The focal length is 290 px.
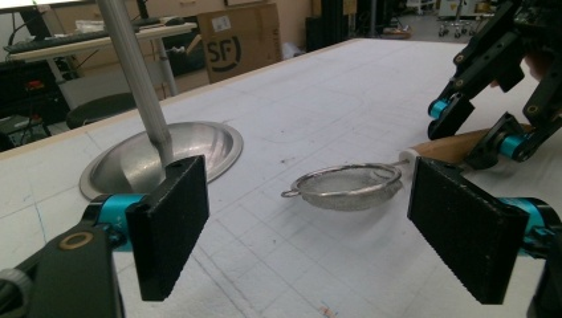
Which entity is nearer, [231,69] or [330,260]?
[330,260]

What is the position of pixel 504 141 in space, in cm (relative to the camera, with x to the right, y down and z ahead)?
(14.7, -1.2, 18.7)

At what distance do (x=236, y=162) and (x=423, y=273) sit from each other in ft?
0.545

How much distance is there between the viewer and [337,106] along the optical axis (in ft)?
1.128

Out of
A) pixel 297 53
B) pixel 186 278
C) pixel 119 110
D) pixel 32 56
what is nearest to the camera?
pixel 186 278

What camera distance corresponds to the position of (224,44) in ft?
6.033

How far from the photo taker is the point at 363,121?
302 mm

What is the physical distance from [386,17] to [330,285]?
14.783ft

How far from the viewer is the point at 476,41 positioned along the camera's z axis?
0.219 m

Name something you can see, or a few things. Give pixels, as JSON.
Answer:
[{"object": "strainer bowl", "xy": [347, 184]}]

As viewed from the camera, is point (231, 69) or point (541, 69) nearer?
point (541, 69)

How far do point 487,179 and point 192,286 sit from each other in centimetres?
20.5

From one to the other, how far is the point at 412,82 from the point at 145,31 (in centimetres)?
143.1

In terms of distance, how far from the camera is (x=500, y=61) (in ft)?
0.674

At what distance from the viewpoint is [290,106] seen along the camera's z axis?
35.5cm

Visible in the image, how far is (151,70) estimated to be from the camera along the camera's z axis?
1826 mm

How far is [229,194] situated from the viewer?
0.216 meters

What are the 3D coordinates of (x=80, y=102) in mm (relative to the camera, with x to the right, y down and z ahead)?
(-1158, -326, 1644)
